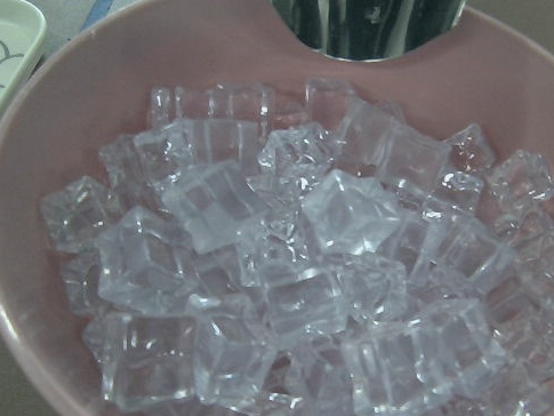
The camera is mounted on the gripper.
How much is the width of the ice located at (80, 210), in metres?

The ice located at (80, 210): about 0.023 metres.

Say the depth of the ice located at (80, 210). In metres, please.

The depth is 0.166 metres.

